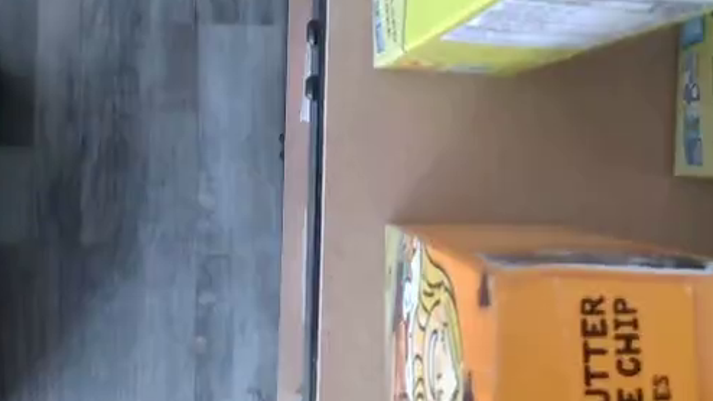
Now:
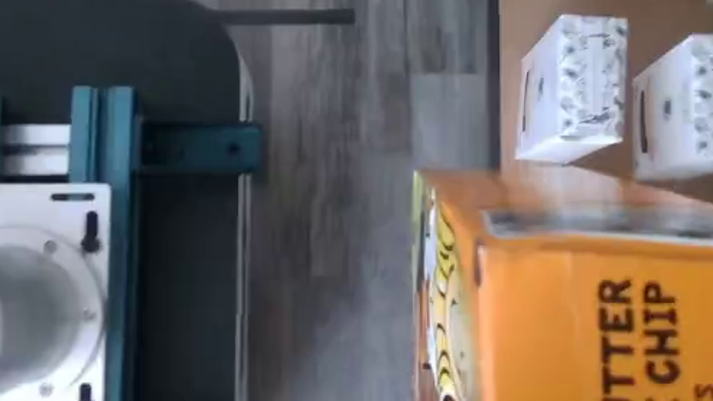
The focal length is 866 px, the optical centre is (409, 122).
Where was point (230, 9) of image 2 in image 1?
out of view
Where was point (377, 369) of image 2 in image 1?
[152, 339]
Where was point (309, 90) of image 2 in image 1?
[82, 39]
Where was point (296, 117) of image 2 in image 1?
[66, 70]
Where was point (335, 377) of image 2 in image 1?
[106, 347]
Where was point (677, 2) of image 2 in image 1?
out of view
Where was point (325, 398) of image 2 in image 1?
[94, 370]
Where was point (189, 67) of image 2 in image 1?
out of view
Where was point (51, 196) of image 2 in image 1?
out of view
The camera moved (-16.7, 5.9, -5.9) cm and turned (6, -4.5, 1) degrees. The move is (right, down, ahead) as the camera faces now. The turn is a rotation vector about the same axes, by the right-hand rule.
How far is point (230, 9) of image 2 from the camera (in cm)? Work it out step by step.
In image 1: out of view, so can't triangulate
Depth by eye ≈ 109.1 cm
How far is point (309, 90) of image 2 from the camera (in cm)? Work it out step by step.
In image 1: (82, 39)
Lens distortion: small
Without the rotation = (82, 39) rotated by (-6, 4.5, -1) degrees = (158, 136)
Shift in x = 158 - 309 = -151 px
Pixels from centre = 158 - 409 = -251 px
Depth = (focal length · move right - pixels from centre · move ahead) / shift = (866 · (-16.7) - (-251) · (-5.9)) / (-151) = (-14462.2 - 1480.9) / (-151) = -15943.1 / (-151) = 105.6 cm
